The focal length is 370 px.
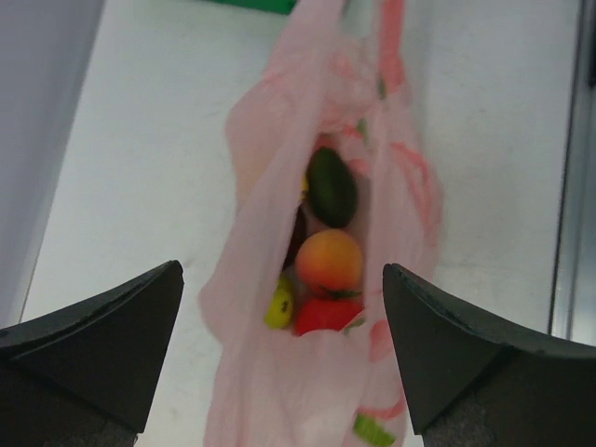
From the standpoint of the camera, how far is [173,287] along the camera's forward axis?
0.456ft

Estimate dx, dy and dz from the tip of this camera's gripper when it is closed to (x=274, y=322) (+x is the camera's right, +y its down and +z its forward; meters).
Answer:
(-0.017, 0.080, 0.225)

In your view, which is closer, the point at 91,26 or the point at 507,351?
the point at 507,351

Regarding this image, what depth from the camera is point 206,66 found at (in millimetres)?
545

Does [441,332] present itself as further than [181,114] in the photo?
No

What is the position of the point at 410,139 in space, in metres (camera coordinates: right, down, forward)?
(0.080, -0.062, 0.255)

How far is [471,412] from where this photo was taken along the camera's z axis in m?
0.075

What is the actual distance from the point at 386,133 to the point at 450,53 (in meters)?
0.295

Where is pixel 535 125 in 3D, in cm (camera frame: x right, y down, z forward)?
(28.1, -12.0, 42.5)

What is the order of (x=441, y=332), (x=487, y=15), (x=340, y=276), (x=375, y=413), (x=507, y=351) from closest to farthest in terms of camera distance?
(x=507, y=351) → (x=441, y=332) → (x=375, y=413) → (x=340, y=276) → (x=487, y=15)

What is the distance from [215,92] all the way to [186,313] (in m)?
0.317

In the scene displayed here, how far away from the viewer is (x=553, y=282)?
1.313ft

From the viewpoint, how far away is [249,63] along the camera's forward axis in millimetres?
529

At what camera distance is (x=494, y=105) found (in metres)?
0.439

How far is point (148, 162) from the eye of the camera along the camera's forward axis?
542 mm

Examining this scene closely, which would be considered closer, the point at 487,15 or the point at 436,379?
the point at 436,379

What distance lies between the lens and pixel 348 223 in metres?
0.408

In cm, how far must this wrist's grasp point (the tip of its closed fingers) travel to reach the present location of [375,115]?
15.5

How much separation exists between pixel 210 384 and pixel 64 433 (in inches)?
16.73

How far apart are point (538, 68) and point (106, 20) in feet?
2.131

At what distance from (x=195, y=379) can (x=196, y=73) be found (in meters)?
0.436

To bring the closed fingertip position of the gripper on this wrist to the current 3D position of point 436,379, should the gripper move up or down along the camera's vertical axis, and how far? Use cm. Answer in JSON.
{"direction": "down", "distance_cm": 2.2}

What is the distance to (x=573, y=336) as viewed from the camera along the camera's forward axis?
0.385 m

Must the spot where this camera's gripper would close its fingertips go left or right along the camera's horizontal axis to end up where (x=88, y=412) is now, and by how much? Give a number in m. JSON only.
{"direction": "left", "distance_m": 0.043}

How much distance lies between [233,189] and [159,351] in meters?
0.391

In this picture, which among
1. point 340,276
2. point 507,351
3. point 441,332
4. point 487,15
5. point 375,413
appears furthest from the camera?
point 487,15

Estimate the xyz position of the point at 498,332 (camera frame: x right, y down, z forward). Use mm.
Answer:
(44, 23, 80)
